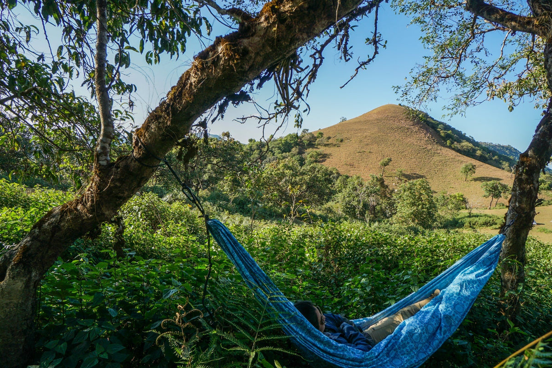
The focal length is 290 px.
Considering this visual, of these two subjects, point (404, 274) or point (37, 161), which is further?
point (404, 274)

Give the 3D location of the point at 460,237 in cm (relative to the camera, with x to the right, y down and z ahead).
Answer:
(524, 151, 778)

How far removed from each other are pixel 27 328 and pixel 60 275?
0.27 metres

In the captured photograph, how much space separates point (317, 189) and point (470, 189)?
83.5 feet

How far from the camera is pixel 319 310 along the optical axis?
2113mm

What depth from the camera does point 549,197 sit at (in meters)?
29.5

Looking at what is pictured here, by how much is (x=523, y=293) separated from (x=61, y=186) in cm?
1504

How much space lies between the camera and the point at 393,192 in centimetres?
2298

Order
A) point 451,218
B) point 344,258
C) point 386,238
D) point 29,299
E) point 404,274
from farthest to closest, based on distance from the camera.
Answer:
point 451,218
point 386,238
point 344,258
point 404,274
point 29,299

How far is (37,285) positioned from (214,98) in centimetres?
131

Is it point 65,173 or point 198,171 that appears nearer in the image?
point 65,173

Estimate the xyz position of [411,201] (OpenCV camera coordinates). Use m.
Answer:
(8.54, 1.12, 17.54)

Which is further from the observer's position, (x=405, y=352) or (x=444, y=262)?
(x=444, y=262)

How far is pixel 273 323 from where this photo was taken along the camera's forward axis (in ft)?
5.65

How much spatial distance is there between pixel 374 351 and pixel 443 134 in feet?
205

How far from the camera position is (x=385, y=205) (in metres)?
20.8

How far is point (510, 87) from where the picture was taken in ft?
14.9

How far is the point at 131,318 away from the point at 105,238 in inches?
154

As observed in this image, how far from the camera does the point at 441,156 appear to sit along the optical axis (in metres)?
45.0

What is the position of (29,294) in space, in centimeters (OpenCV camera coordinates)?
(-123, 56, 152)

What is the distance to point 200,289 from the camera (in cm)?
187

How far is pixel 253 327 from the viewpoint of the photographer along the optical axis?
134 cm

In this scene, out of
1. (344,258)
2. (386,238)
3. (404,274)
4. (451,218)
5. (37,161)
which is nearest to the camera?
(37,161)
